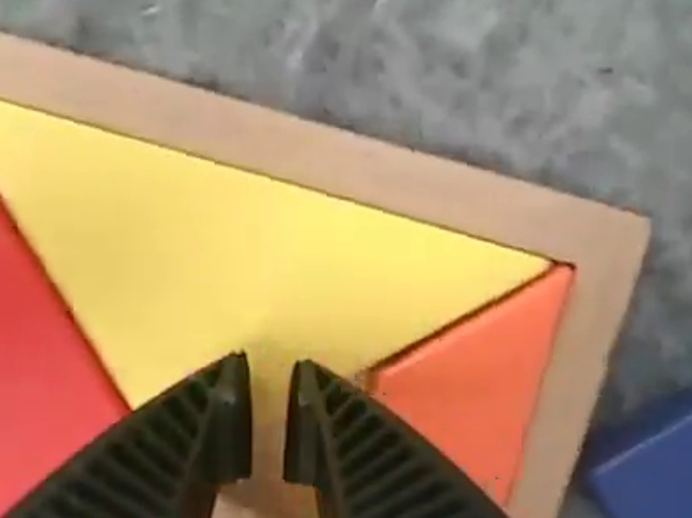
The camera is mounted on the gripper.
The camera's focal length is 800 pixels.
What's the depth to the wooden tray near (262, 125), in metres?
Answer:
Roughly 0.124 m
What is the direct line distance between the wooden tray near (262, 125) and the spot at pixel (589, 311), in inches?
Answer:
Roughly 2.3 in
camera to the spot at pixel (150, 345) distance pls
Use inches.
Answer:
Roughly 5.0 in
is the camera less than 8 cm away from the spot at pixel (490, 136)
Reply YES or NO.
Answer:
NO
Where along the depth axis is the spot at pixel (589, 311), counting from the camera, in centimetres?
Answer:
Roughly 13.0 cm
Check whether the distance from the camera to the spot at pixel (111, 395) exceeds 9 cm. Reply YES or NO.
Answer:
YES
